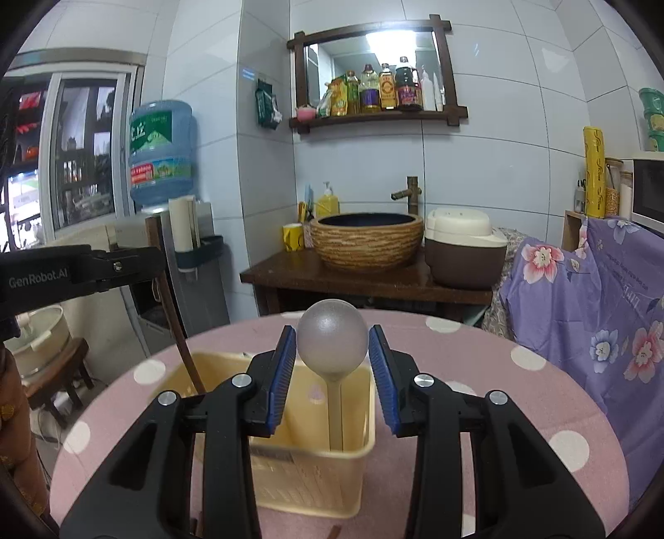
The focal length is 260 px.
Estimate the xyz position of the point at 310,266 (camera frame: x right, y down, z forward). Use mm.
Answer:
(-75, -5, 861)

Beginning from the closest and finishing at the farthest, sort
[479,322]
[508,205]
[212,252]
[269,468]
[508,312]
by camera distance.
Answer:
1. [269,468]
2. [508,312]
3. [479,322]
4. [212,252]
5. [508,205]

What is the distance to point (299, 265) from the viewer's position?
34.22 inches

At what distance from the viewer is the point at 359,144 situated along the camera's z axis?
1004 millimetres

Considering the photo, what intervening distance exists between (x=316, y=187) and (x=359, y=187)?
0.20 meters

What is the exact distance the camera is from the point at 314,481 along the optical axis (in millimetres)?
114

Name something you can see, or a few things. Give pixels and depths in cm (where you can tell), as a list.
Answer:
- water dispenser [162, 158]
- cream plastic utensil basket [316, 469]: 10.6 cm
- rice cooker [463, 253]: 54.7 cm
- round table [533, 397]: 23.9 cm
- grey metal spoon [332, 344]: 11.9 cm
- purple flowered cloth [589, 299]

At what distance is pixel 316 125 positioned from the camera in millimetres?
995

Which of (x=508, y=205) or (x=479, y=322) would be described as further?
(x=508, y=205)

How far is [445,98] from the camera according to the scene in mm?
782

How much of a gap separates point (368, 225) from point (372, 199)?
0.523 feet

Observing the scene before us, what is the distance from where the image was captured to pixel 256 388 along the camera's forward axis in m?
0.07

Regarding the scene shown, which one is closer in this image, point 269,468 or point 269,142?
point 269,468

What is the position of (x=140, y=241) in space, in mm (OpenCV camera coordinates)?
(-634, -88, 664)

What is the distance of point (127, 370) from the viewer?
2.542ft

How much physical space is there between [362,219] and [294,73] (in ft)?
2.67

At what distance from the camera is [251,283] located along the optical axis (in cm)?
82.6

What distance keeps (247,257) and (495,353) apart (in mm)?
813
